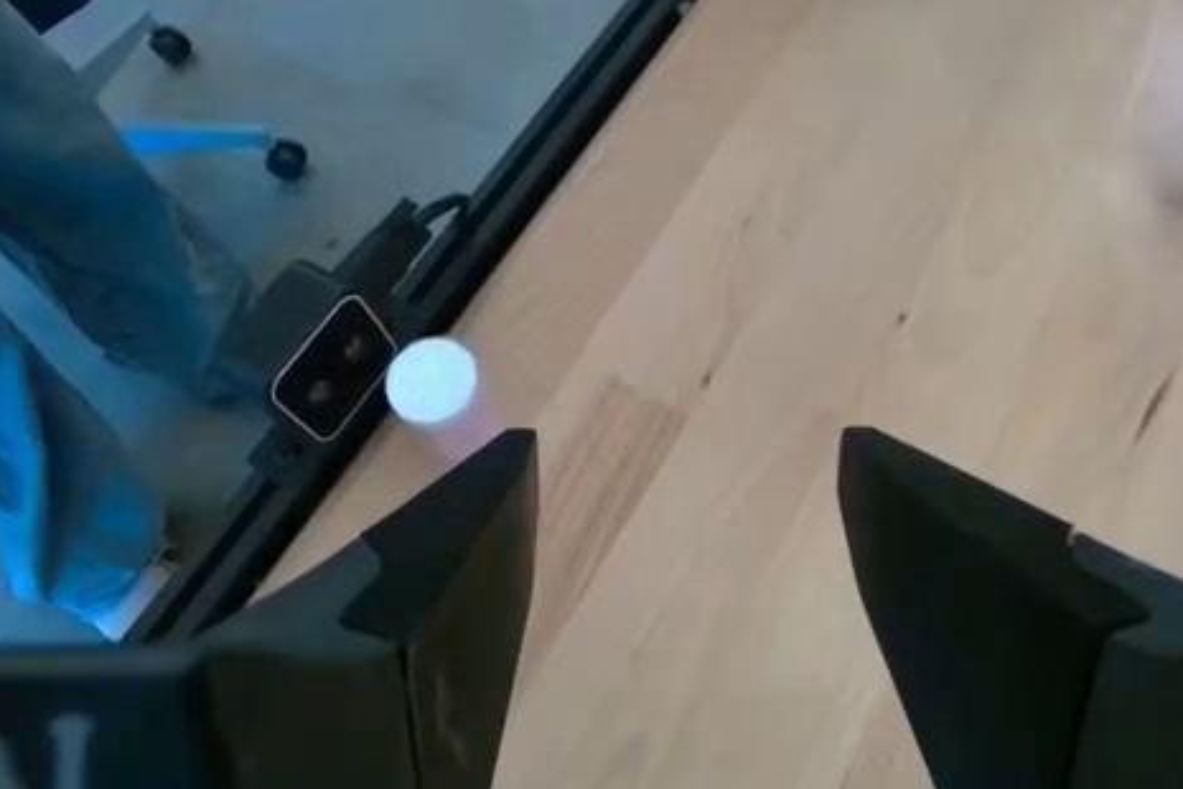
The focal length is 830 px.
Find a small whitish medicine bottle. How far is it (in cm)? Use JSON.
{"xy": [433, 375], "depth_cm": 24.1}
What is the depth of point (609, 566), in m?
0.274
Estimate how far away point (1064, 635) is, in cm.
6.6
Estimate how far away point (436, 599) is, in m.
0.064
